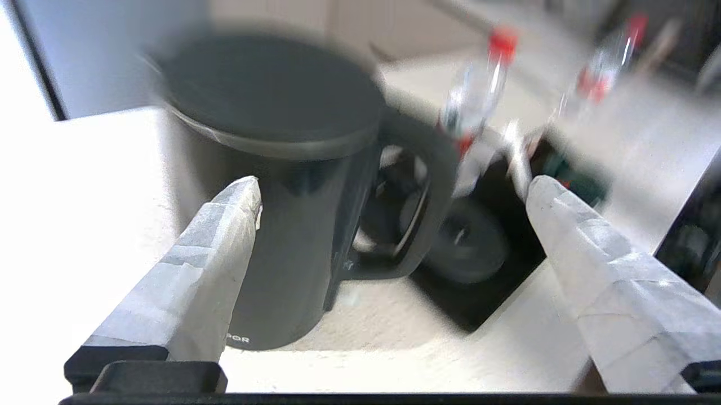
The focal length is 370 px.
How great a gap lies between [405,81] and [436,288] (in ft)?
1.781

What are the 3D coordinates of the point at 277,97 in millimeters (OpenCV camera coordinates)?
(-49, -63, 212)

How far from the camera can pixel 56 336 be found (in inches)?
12.15

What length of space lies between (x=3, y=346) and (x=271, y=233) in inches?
10.46

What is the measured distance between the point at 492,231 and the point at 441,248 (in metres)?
0.084

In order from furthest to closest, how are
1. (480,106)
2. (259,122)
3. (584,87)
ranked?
(584,87) > (480,106) > (259,122)

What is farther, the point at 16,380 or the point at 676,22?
the point at 676,22

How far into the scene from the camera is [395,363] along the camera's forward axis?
0.355 meters

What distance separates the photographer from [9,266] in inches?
13.46

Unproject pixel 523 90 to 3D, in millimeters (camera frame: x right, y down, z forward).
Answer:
(412, -295, 929)

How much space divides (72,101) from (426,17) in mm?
1429

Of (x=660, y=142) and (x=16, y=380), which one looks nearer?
(x=16, y=380)

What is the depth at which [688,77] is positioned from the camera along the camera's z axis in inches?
47.09

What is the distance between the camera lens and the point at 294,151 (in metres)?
0.193

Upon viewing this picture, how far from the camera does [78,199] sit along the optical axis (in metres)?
0.409

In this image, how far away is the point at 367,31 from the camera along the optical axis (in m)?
1.818

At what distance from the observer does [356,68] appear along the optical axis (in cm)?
25.6

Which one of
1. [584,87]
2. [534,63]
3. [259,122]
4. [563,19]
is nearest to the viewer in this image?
[259,122]

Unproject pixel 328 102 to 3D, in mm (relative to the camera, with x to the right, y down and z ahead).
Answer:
(-20, -62, 219)

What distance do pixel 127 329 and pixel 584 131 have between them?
0.963m

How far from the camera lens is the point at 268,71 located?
0.748ft

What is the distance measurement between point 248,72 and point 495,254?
36.5cm

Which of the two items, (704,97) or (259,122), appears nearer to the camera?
(259,122)
